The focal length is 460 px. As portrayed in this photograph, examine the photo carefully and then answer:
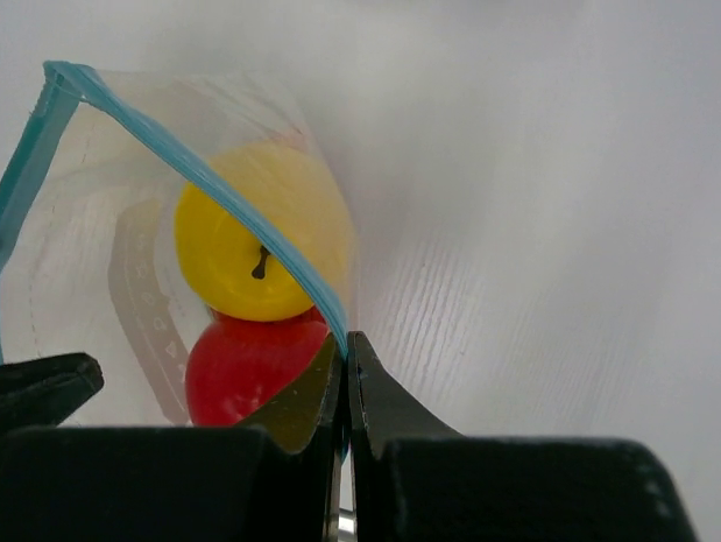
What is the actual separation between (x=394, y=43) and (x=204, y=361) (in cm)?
23.1

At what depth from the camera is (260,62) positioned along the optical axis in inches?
11.50

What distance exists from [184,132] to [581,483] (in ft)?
1.023

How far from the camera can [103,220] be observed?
0.964ft

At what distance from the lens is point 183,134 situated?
296mm

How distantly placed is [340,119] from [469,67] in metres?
0.093

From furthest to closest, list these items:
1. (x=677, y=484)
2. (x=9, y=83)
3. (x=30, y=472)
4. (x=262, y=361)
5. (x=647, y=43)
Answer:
1. (x=677, y=484)
2. (x=647, y=43)
3. (x=9, y=83)
4. (x=262, y=361)
5. (x=30, y=472)

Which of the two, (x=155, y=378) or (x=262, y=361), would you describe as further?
(x=155, y=378)

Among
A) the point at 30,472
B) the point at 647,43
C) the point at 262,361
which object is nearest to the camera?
the point at 30,472

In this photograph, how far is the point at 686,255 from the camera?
12.78 inches

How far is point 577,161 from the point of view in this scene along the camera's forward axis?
31.3cm

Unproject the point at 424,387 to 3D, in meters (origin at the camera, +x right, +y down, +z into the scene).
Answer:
(0.044, 0.080, 0.314)

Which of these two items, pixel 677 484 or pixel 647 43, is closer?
pixel 647 43

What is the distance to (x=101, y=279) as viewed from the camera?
295mm

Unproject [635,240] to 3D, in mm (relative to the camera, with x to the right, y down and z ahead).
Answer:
(194, -21, 321)

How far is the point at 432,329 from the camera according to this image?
31.2cm

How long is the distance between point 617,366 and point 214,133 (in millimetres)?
322

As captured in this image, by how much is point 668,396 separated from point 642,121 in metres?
0.198

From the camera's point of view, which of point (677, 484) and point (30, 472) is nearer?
point (30, 472)

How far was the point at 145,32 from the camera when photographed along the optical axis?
285 millimetres

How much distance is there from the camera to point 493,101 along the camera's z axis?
1.004 feet

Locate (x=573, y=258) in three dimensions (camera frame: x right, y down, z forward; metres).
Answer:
(0.148, -0.009, 0.317)

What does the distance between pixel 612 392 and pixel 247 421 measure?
1.068 feet
